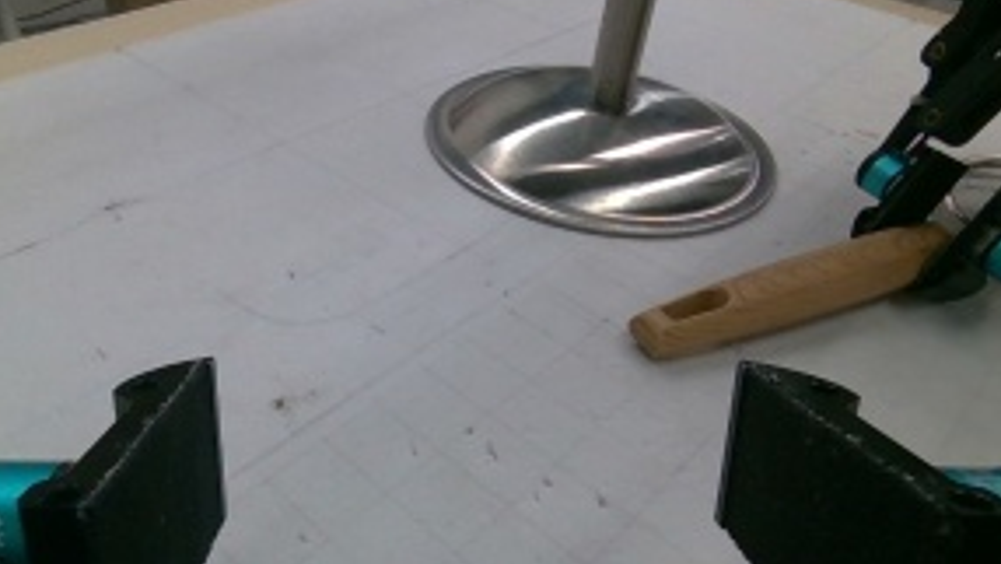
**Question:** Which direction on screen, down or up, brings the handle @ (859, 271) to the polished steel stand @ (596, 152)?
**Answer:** up

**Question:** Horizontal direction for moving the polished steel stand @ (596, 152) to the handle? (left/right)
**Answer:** right

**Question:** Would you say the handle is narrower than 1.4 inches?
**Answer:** yes

